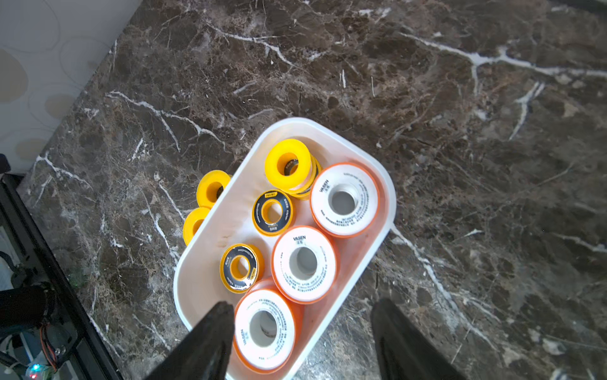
To have a horizontal scan of the image reach the plain yellow spool @ [197, 217] before the sealing tape @ [344, 194], should it begin at the left or right edge?
Answer: left
To start with the rightmost of the two items in the image, which should the arm pick up, the sealing tape @ [344, 194] or the plain yellow spool @ [197, 217]?
Answer: the sealing tape
